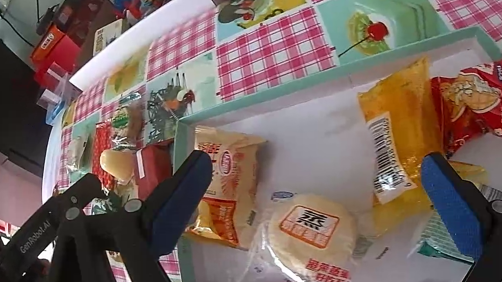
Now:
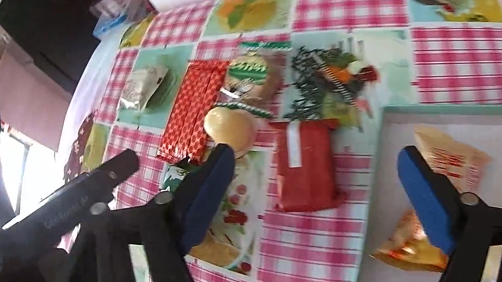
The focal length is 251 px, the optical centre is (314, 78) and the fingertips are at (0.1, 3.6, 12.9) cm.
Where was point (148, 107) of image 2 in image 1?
[83, 166]
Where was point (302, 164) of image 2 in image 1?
[145, 175]
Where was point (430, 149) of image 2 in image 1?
[199, 145]
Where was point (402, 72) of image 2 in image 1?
[209, 87]
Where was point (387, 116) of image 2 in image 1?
[190, 126]
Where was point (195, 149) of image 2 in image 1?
[107, 185]
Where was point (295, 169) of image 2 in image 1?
[142, 179]
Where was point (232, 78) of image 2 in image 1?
[114, 129]
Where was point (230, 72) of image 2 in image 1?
[113, 124]
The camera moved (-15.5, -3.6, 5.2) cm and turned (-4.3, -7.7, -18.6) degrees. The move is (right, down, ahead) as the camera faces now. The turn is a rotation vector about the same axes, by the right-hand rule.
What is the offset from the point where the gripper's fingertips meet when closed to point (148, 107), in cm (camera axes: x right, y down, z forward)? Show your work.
Same point in image 1: (83, 166)
Lens distortion: large, but it has little effect on this depth
With the camera's turn undone = (83, 166) rotated by (4.3, 7.7, 18.6) degrees = (130, 74)
Shift in y = 74 − 107 = -33 px
Pixels from centre = 74 − 78 = -4 px
Depth = (focal length × move down − pixels from centre × move ahead) ÷ shift = (251 × (-3.6) − (-4) × 5.2) ÷ (-33) = (-903.6 − (-20.8)) ÷ (-33) = -882.8 ÷ (-33) = 26.8 cm
Right of the camera ≈ -21.1 cm
Down from the camera ≈ 3.7 cm
Offset = (right, down, depth) − fingertips = (-21.1, 3.7, 26.8) − (0.1, 3.6, 12.9) = (-21.2, 0.1, 13.9) cm
Between the fingers? no
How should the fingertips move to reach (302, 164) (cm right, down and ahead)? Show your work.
Same point in image 1: (145, 175)
Lens distortion: too large to triangulate
Estimated depth ≈ 17.5 cm
Right of the camera ≈ -0.9 cm
Down from the camera ≈ 6.3 cm
Offset = (right, down, depth) − fingertips = (-0.9, 6.3, 17.5) − (0.1, 3.6, 12.9) = (-1.0, 2.7, 4.6) cm
Between the fingers? no
